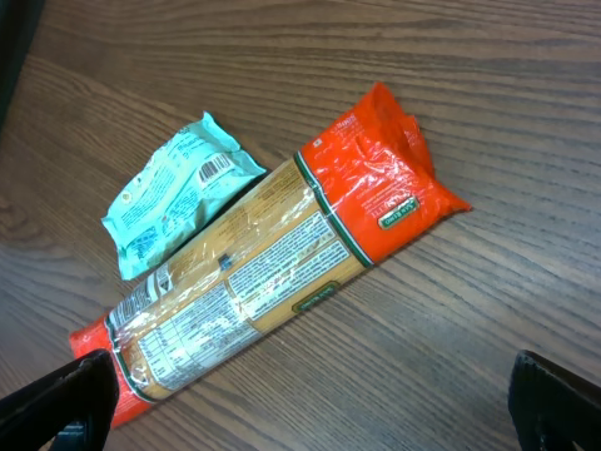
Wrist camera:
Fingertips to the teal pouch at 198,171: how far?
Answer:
About 8.9 in from the teal pouch at 198,171.
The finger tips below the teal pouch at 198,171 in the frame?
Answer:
Yes.
